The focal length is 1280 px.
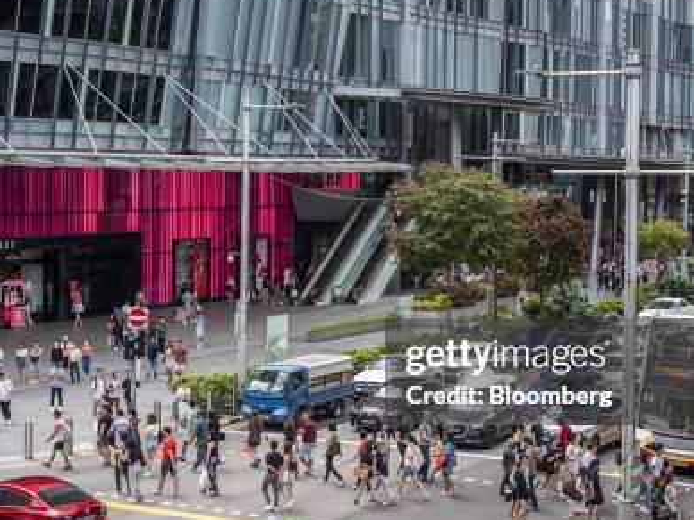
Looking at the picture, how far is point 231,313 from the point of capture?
60.7 m

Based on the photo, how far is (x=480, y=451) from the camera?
34.1 m

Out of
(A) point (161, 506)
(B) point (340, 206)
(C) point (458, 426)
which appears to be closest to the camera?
(A) point (161, 506)

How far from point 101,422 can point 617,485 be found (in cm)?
1242

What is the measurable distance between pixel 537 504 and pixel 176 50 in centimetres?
3459

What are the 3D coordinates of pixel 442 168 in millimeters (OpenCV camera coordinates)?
(3851, -3680, 51967)

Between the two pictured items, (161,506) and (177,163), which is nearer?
(161,506)

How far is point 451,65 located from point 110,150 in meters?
29.3

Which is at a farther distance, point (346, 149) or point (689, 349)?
point (346, 149)

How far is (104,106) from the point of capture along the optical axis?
179ft

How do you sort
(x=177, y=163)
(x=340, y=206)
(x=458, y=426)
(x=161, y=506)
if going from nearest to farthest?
1. (x=161, y=506)
2. (x=458, y=426)
3. (x=177, y=163)
4. (x=340, y=206)

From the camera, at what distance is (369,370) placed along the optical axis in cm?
3919

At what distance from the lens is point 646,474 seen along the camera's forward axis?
27741mm

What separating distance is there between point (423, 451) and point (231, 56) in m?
34.6

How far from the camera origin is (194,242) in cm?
6327

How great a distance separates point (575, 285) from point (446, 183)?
16.2 meters

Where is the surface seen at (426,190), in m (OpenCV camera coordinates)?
(3.07, -2.69, 49.71)

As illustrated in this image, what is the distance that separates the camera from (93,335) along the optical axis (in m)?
52.2

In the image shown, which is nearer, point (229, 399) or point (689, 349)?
point (689, 349)

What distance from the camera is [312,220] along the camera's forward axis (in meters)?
70.7

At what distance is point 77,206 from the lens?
55491 millimetres

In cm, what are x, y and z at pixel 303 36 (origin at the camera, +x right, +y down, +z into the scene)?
(-224, -1141, 6539)

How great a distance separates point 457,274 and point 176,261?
52.5 feet
